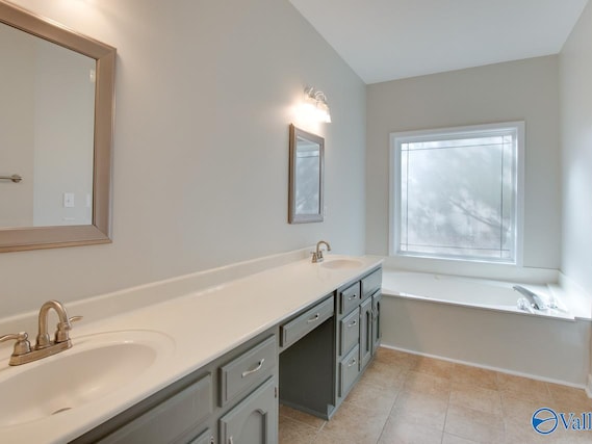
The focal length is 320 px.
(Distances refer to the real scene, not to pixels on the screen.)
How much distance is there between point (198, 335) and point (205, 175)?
0.83 metres

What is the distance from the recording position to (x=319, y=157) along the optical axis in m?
2.65

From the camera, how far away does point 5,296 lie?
95 centimetres

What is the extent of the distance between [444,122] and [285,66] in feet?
6.70

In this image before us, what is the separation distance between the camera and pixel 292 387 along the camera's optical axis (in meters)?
1.95

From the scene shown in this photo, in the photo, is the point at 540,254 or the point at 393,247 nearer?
the point at 540,254

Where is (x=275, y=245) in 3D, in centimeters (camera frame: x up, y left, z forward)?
(-16, 14, 215)

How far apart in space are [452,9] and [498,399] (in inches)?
106

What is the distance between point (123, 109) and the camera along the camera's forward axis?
122cm

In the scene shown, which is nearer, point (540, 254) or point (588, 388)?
point (588, 388)

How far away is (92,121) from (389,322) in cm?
256

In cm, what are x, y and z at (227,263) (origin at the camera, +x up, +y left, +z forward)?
(-22, 37, 174)

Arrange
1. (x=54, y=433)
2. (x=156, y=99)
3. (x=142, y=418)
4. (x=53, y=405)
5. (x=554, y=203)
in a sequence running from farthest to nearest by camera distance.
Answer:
(x=554, y=203) → (x=156, y=99) → (x=53, y=405) → (x=142, y=418) → (x=54, y=433)

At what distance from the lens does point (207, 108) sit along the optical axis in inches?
62.6

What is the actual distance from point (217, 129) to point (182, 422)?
4.24 ft

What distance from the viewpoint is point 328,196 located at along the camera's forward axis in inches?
112

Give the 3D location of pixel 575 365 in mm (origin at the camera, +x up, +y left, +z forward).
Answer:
(-988, -1929, 2202)

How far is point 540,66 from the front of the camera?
9.82ft

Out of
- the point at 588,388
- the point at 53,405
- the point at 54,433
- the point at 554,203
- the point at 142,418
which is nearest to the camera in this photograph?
the point at 54,433

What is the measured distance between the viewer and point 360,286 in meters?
2.04

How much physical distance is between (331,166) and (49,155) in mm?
2187

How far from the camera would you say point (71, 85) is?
107 cm

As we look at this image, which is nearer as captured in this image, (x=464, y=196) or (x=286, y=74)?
(x=286, y=74)
